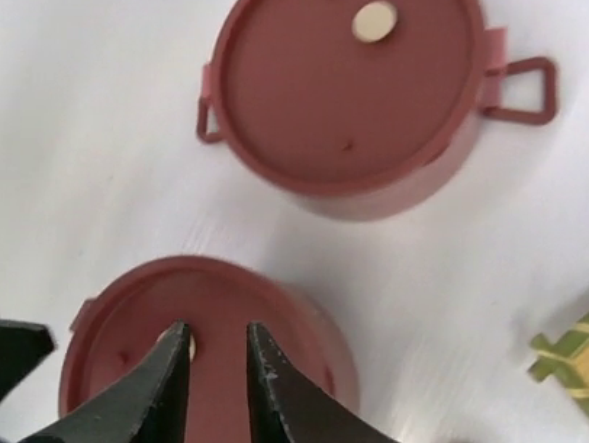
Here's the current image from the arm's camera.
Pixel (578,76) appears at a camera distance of 33.7 centimetres.
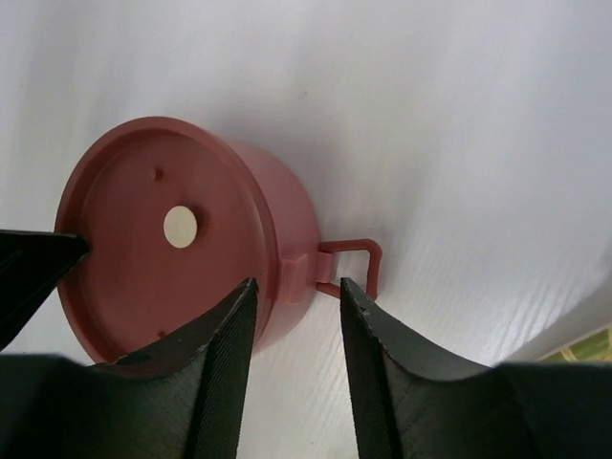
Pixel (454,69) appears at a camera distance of 20.0 centimetres.
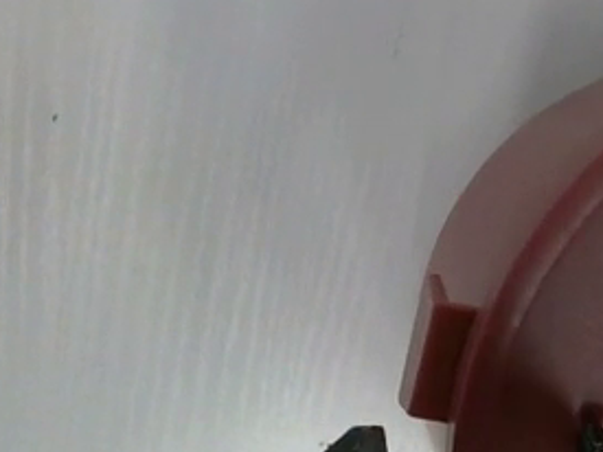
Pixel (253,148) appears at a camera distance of 22.8 centimetres.
